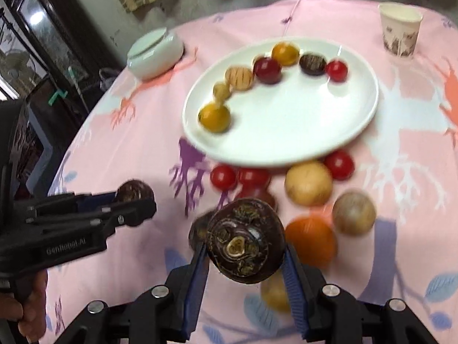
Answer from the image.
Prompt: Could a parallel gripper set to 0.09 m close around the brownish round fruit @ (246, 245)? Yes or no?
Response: yes

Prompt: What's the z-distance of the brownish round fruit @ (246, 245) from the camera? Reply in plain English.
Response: It's 0.105 m away.

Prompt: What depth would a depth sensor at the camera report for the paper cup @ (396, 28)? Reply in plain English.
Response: The depth is 0.209 m.

